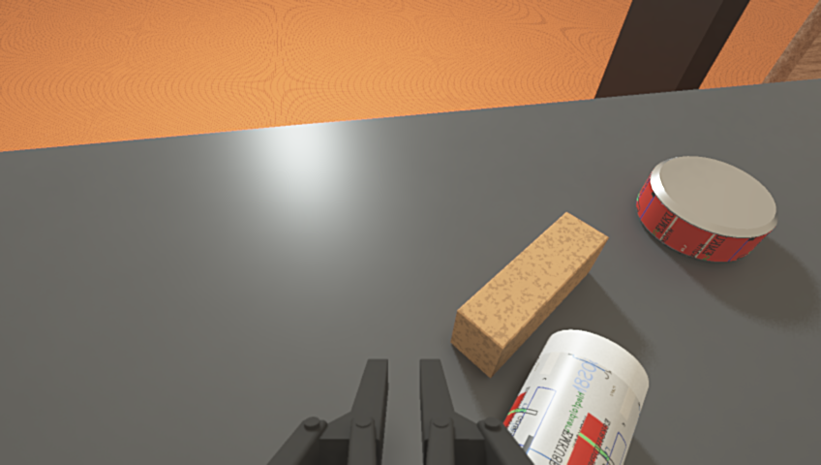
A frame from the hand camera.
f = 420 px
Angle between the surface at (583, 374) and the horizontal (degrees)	13
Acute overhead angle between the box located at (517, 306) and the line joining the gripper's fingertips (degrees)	44
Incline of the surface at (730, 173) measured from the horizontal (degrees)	0
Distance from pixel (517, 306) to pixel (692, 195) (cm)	17.2
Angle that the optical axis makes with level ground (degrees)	48
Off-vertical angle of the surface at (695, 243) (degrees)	0
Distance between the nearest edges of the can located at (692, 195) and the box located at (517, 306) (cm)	6.4
